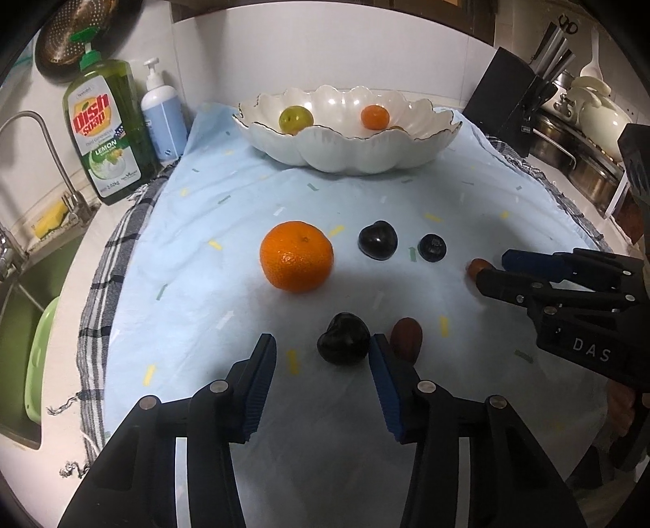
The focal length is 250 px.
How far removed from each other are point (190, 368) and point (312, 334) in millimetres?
76

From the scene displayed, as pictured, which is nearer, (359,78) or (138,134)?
(138,134)

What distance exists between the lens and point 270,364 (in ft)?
0.321

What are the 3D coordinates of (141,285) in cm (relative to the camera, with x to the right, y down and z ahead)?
(-14.4, 0.8, 16.2)

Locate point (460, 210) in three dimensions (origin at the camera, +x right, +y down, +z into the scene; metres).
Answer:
(0.137, -0.064, 0.214)

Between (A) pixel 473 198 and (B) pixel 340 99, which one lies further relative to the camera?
(B) pixel 340 99

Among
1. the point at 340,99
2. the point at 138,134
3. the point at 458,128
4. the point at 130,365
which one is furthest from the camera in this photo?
the point at 340,99

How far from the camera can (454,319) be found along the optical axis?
0.144 m

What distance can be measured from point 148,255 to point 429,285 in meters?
0.230

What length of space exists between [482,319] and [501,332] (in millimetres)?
17

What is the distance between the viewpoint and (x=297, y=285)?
0.475 ft

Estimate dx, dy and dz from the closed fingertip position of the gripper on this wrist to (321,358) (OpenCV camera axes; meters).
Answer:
(0.000, 0.010, 0.001)

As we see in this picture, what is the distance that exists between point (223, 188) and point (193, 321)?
0.160 metres

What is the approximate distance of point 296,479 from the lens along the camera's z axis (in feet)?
0.289

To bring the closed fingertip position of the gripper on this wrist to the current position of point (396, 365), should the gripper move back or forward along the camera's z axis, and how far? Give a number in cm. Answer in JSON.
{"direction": "back", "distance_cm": 4.5}

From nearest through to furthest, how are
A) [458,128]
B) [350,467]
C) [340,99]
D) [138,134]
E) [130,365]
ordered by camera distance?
[350,467]
[130,365]
[458,128]
[138,134]
[340,99]

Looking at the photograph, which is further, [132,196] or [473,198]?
[132,196]

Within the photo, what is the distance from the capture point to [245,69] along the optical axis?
0.947 ft

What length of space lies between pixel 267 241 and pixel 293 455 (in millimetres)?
118

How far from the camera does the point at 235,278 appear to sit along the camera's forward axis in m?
0.166

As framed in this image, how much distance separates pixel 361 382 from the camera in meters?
0.122

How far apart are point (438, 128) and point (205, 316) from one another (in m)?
0.336

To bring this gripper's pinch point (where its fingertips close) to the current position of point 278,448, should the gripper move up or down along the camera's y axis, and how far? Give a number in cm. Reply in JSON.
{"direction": "down", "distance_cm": 4.8}

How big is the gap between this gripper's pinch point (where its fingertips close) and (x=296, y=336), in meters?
0.017

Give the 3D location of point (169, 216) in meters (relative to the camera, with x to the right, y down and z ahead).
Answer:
(-0.154, -0.060, 0.214)

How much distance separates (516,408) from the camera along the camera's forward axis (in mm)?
99

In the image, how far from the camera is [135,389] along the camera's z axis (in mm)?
112
